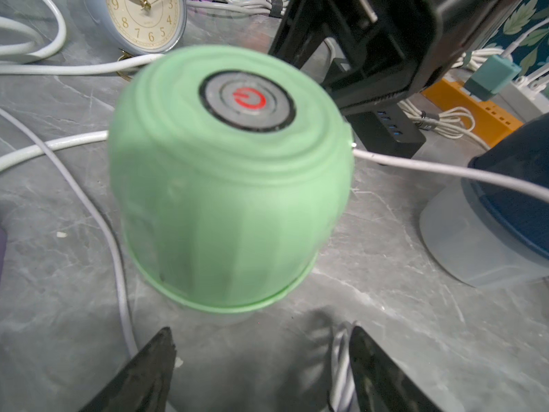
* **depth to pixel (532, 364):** 17.3 cm
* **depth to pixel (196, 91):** 7.0 cm
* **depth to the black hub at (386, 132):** 24.8 cm
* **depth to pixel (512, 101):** 48.4 cm
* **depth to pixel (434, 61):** 9.3 cm
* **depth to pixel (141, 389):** 6.8 cm
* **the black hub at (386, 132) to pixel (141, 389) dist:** 27.0 cm
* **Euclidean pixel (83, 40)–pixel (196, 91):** 30.4 cm
